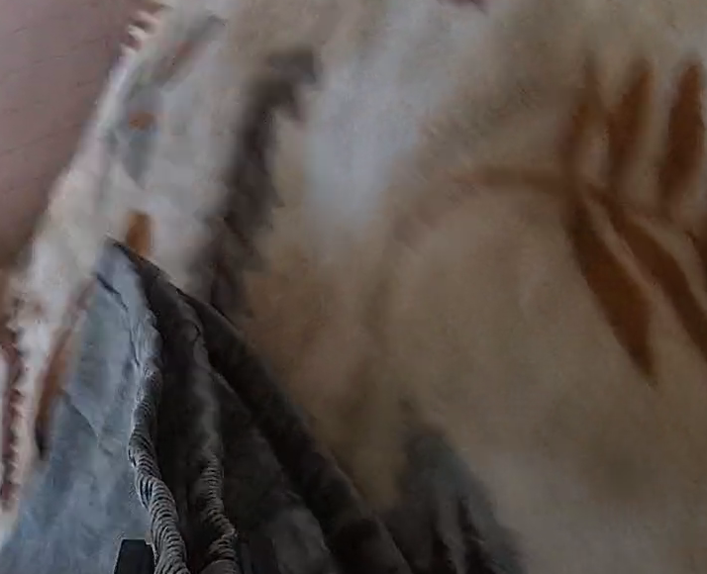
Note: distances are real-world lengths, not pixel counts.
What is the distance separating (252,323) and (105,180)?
225mm

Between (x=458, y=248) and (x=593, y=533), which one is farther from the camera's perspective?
(x=458, y=248)

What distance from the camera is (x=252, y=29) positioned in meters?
0.301

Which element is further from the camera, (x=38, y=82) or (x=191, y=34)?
(x=38, y=82)

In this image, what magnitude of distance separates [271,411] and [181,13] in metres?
0.346

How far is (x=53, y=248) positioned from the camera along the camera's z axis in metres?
0.407

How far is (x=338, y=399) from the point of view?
165 mm

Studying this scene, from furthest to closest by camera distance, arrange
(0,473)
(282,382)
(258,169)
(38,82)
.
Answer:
(38,82), (0,473), (258,169), (282,382)

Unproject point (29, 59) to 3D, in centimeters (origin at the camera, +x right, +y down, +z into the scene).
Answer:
(-26.2, -21.0, 44.8)

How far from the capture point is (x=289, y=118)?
236 millimetres

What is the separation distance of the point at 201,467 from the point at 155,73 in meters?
0.330

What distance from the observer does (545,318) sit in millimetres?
111

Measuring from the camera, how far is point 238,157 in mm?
250

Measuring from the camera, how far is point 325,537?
0.135 metres

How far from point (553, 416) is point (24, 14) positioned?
52.4cm

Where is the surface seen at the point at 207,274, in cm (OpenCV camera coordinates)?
(-5.8, -0.5, 23.7)

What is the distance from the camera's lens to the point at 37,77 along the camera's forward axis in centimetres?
45.4
